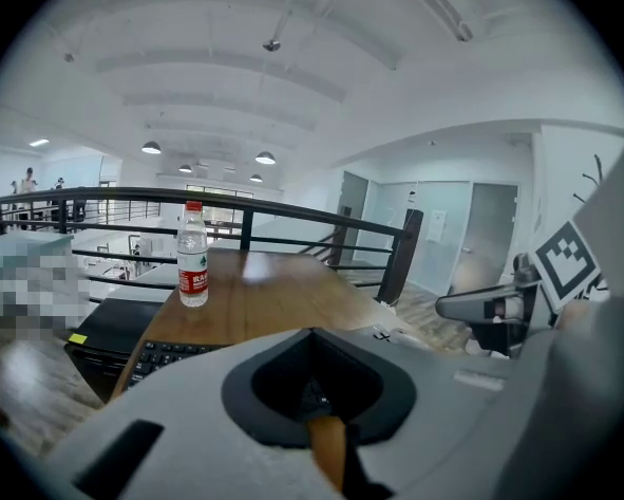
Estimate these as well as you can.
Q1. Which is farther out, pixel 194,215 or pixel 308,322?
A1. Pixel 308,322

Q2. Tell me the distance from the camera to pixel 332,301.
A2. Roughly 458 mm

Q3. Is it pixel 205,312 or pixel 264,116 that's farther from the camera?
A3. Pixel 264,116

Q4. Along the viewing direction, how far away is pixel 329,116?
A4. Roughly 3080 mm

Q5. Does pixel 307,204 sit beyond the 3000 mm mark from the camera? Reply YES or NO.
A5. YES

